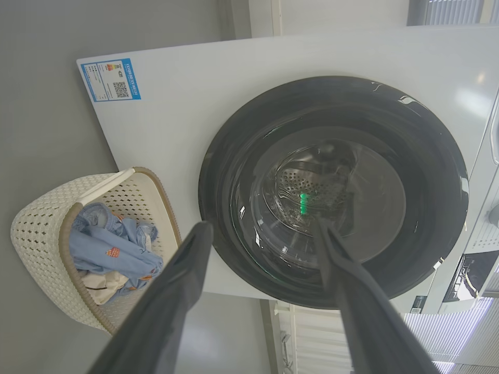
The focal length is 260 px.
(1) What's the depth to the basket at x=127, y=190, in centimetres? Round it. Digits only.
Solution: 51
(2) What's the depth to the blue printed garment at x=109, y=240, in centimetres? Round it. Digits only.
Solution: 44
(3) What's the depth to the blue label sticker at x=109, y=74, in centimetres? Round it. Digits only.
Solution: 44
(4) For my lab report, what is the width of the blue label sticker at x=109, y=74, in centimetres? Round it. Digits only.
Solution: 7
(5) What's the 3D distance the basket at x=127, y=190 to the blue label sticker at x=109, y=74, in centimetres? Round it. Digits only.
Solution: 21
